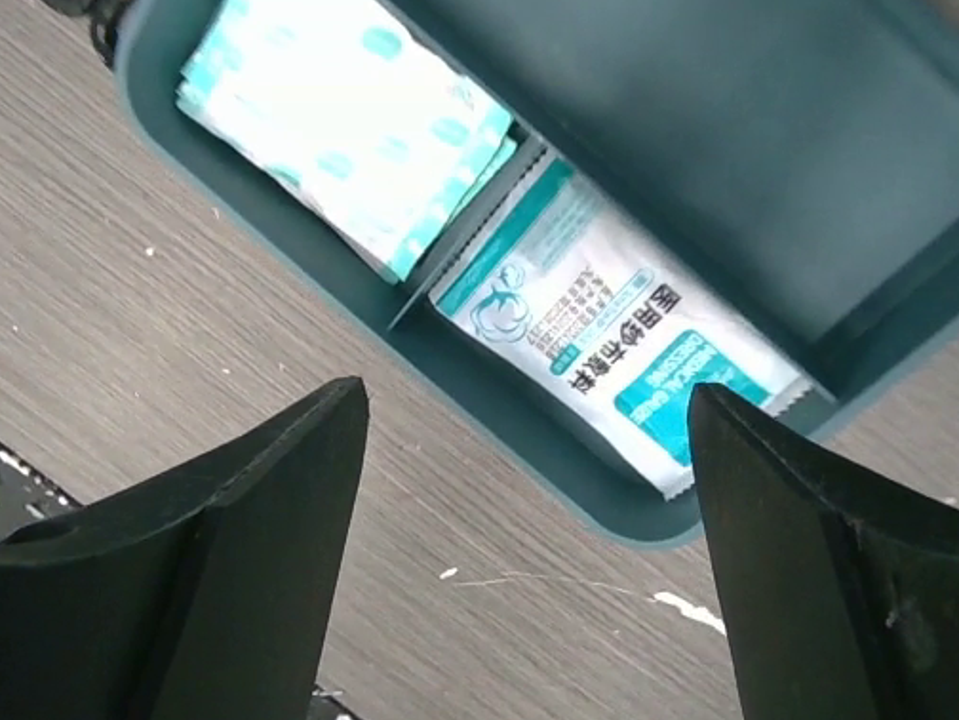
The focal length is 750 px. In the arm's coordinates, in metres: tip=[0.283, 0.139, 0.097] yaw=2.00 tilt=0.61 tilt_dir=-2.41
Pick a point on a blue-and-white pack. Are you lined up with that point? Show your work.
Blue-and-white pack: at (560, 288)
Spot straight below the gripper: (580, 298)
Offset right in the image ≈ -0.006 m
Offset up in the image ≈ 0.003 m
Image right, in the arm's axes = (cos(yaw), sin(yaw)) = (cos(2.00), sin(2.00)) = (-0.416, 0.909)
Image up, in the arm's axes = (-sin(yaw), cos(yaw)) = (-0.909, -0.416)
Move = offset right × image right + offset up × image up = -0.006 × (-0.416, 0.909) + 0.003 × (-0.909, -0.416) = (0.000, -0.007) m
Target = tip + move = (0.283, 0.139) + (0.000, -0.007) = (0.283, 0.132) m
Distance to move = √(0.000² + (-0.007)²) = 0.007 m
Lined up (within 0.02 m)? 0.007 < 0.02, so yes
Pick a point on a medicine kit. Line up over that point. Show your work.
Medicine kit: at (756, 180)
Spot straight below the gripper: (580, 298)
Offset right in the image ≈ 0.047 m
Offset up in the image ≈ 0.035 m
Image right, in the arm's axes = (cos(yaw), sin(yaw)) = (cos(2.00), sin(2.00)) = (-0.416, 0.909)
Image up, in the arm's axes = (-sin(yaw), cos(yaw)) = (-0.909, -0.416)
Move = offset right × image right + offset up × image up = 0.047 × (-0.416, 0.909) + 0.035 × (-0.909, -0.416) = (-0.051, 0.028) m
Target = tip + move = (0.283, 0.139) + (-0.051, 0.028) = (0.232, 0.167) m
Distance to move = √((-0.051)² + 0.028²) = 0.058 m
Already lined up (within 0.02 m)? 0.058 ≥ 0.02, so no
